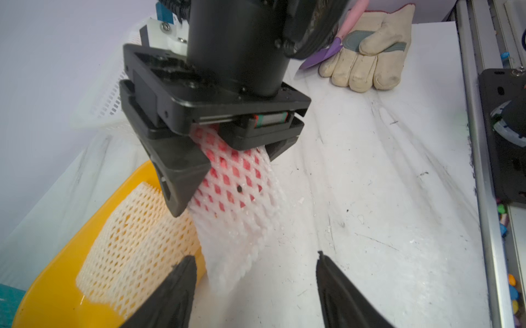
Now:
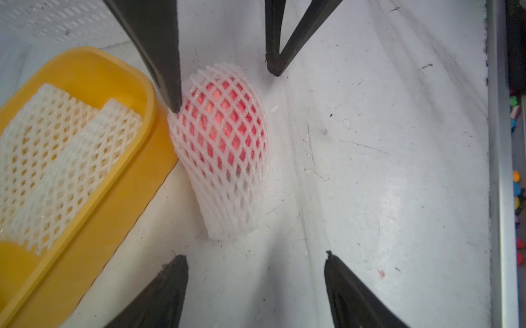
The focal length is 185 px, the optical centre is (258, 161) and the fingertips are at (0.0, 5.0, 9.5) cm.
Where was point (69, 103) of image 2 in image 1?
[155, 196]
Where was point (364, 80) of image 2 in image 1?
[373, 181]
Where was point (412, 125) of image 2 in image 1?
[416, 226]
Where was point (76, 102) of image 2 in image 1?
[158, 194]
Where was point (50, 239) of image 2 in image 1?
[135, 306]
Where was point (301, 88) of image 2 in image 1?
[322, 185]
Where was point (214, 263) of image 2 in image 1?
out of view
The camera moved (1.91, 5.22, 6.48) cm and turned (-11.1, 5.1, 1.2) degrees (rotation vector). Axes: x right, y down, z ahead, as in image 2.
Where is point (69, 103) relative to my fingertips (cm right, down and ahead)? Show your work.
Match in image 1: (155, 196)
Lens distortion: small
With the camera's turn undone = (155, 196) rotated by (11.1, -5.1, -1.2) degrees = (135, 163)
Disparity in x = 135 - 69 = 66 px
Pixels from centre = 135 - 258 = -123 px
Depth = (focal length * move right - pixels from centre * move ahead) / disparity = (185 * 1.91 - (-123) * 6.48) / 66 = (353.35 - (-797.04)) / 66 = 1150.39 / 66 = 17.4 cm
Right of the camera: about -17.8 cm
Down from the camera: about -5.1 cm
From the fingertips = (right, down, depth) - fingertips = (-17.8, -5.1, 17.4) - (0.0, 5.0, 9.5) = (-17.8, -10.1, 7.9) cm
If I closed now, would that point be between the fingertips? no
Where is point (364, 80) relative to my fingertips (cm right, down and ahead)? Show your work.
Match in image 1: (373, 181)
Lens distortion: small, but non-square pixels can throw off triangulation
Depth by eye: about 19.0 cm
Right of the camera: about 10.9 cm
Down from the camera: about -7.9 cm
From the fingertips = (right, down, depth) - fingertips = (10.9, -7.9, 19.0) - (0.0, 5.0, 9.5) = (10.9, -12.9, 9.5) cm
If I closed now, would that point be between the fingertips? no
